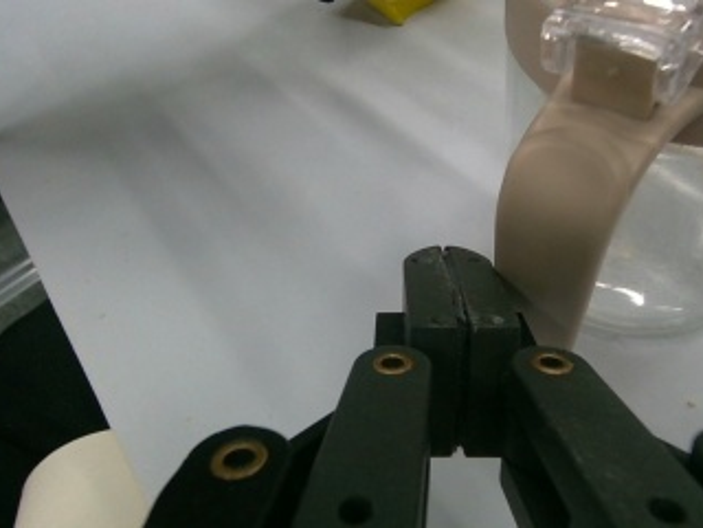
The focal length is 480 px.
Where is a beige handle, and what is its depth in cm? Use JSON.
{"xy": [585, 152], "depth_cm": 7.3}
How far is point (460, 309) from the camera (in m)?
0.082
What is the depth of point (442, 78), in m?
0.220
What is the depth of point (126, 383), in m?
0.162
